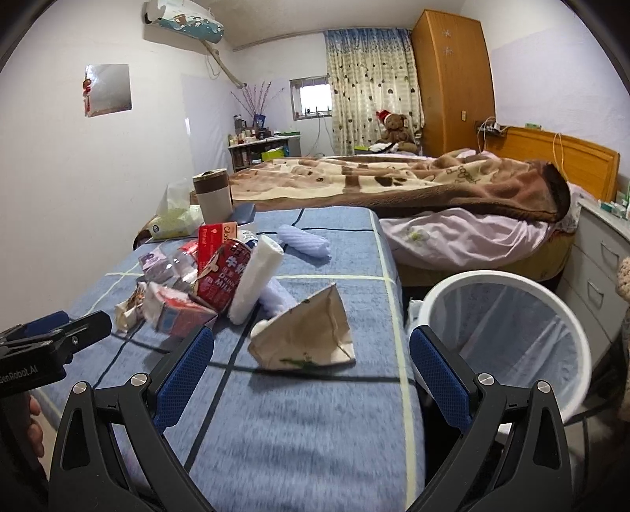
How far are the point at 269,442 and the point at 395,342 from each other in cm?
14.8

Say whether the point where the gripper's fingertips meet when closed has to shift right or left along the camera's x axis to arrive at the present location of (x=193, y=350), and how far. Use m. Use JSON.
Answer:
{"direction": "left", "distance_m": 0.049}

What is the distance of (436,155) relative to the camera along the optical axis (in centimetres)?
193.7

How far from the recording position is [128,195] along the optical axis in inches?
49.01

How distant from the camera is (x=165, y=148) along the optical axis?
59.43 inches

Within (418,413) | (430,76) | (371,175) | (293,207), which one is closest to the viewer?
(418,413)

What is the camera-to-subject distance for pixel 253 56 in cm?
215.0

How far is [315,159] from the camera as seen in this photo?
1.611 metres

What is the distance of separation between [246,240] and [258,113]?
112.52 inches

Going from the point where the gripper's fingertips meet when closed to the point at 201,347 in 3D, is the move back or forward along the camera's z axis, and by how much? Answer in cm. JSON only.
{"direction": "back", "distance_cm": 3.3}

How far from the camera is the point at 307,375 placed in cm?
19.8

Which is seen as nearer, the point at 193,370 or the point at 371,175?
the point at 193,370

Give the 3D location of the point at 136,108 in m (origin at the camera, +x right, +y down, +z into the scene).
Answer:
(-1.213, -1.067, 1.117)

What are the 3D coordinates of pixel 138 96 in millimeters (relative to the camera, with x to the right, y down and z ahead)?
(-1218, -1177, 1097)

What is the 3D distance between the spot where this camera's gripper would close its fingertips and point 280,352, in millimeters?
87

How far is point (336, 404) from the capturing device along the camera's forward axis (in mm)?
169

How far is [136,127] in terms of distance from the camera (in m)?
1.176

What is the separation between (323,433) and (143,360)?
0.693 ft

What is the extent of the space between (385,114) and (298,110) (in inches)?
40.43

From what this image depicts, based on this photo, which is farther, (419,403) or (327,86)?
(327,86)

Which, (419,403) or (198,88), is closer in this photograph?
(419,403)

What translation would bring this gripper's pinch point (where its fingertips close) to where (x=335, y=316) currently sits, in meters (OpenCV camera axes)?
(0.024, 0.015, 0.093)

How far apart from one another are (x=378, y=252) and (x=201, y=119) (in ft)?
7.593

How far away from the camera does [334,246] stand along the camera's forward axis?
401mm

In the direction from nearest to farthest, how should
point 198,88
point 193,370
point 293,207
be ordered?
point 193,370 → point 293,207 → point 198,88

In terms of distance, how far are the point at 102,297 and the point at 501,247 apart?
0.962 meters

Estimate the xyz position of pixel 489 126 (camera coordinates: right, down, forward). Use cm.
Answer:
(145.7, -108.5, 131.2)
